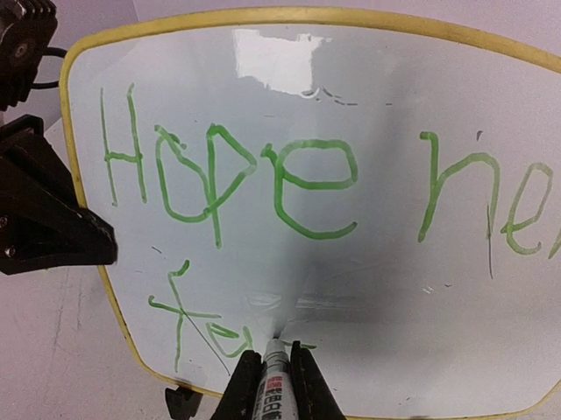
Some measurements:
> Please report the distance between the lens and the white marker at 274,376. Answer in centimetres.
That's 7.5 centimetres.
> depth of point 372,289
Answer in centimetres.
Looks like 12.1 centimetres.
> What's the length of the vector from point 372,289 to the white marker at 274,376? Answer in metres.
0.063 metres or so.
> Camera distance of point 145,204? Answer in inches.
About 5.0 inches from the camera.
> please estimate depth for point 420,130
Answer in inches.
Point 420,130 sits about 3.6 inches away.
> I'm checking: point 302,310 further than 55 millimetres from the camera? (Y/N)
Y
